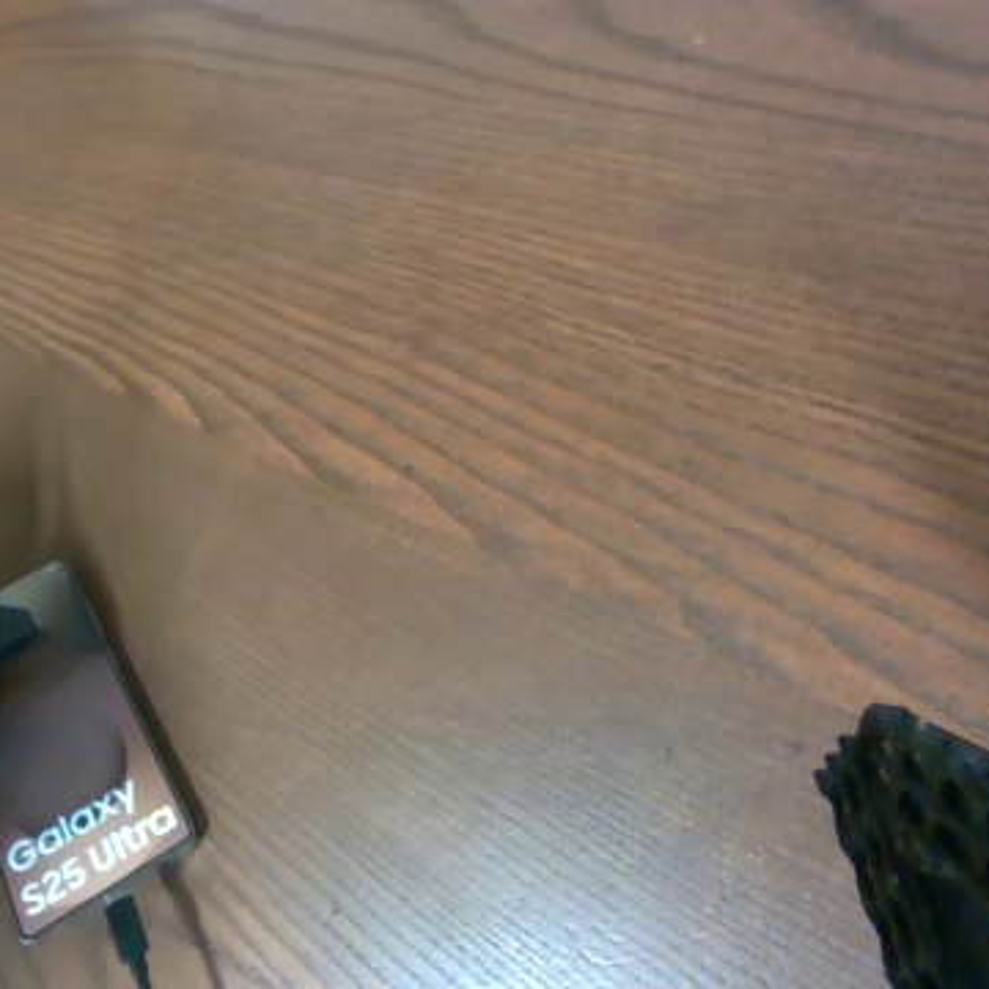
In the end effector frame, the vertical misalignment between the approach axis and the phone at (x=86, y=820) is 21.4 cm down.
The along-axis distance from the fingertips to the phone at (x=86, y=820) works out to 21.3 cm.
To bring the tool in line with the phone at (x=86, y=820), nudge it left.
